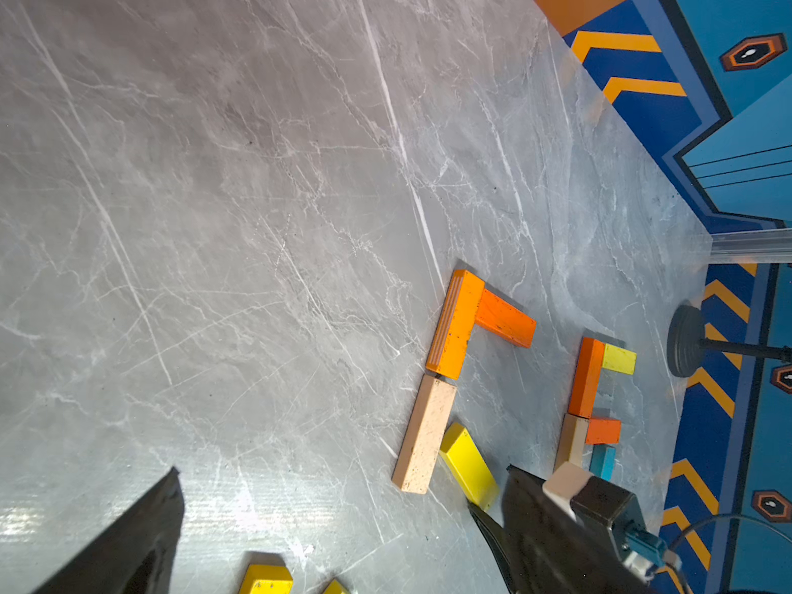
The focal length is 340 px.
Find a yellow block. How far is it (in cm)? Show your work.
Position in the image: (266, 585)
Edge pixels: (241, 586), (291, 586)
Size in pixels = 291 - 241 = 50 px
Actual size ≈ 3.2 cm
Distance = focal length * actual size / size in pixels = 340 * 3.2 / 50 = 21.8 cm
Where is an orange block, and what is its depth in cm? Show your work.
Position in the image: (591, 348)
Edge pixels: (579, 416), (595, 339)
Size in pixels = sqrt((595 - 579)^2 + (416 - 339)^2) = 79 px
Actual size ≈ 8.9 cm
Distance = focal length * actual size / size in pixels = 340 * 8.9 / 79 = 38.3 cm
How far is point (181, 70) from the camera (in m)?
0.192
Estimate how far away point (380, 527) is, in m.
0.282
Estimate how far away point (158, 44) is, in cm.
18.6
